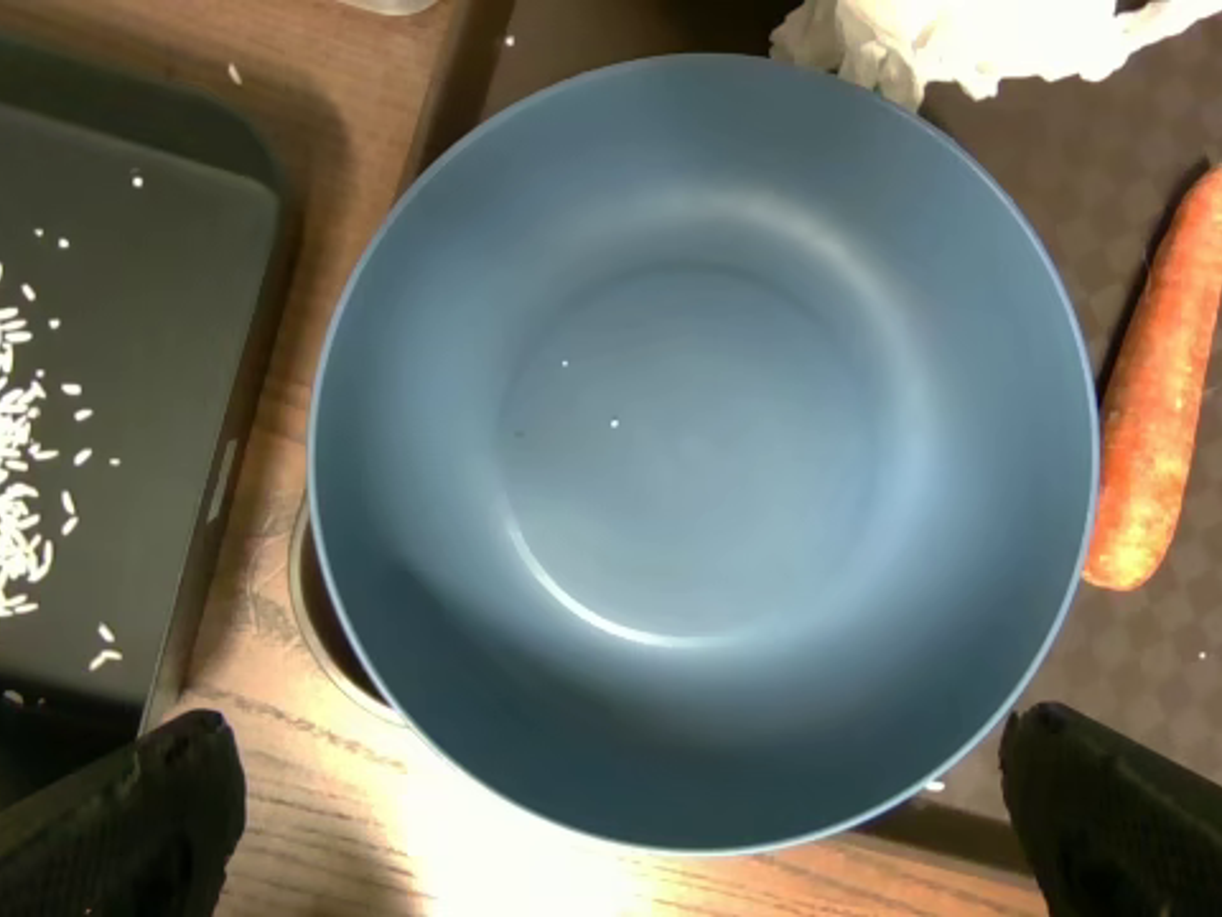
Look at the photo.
The estimated length of the carrot @ 1157,385 is 12.8cm.
The carrot @ 1157,385 has a depth from the camera of 24.4cm.
For the dark bowl @ 703,416, the width is 19.8cm.
Going straight from the tissue @ 897,47 to the dark bowl @ 703,416 covers 11.9cm.
Relative to the camera, the dark bowl @ 703,416 sits at a depth of 25.2cm.
